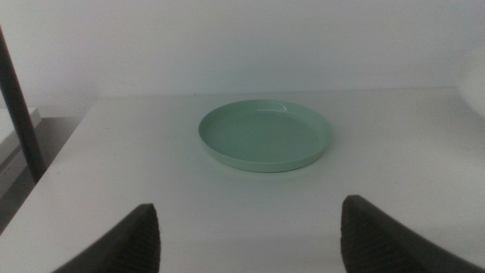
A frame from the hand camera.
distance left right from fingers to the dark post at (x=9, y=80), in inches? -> left by 10.5 inches
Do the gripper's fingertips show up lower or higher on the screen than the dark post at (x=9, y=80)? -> lower
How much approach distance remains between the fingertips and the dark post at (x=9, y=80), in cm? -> 28.9 centimeters
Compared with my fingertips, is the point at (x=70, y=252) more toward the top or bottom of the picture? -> bottom
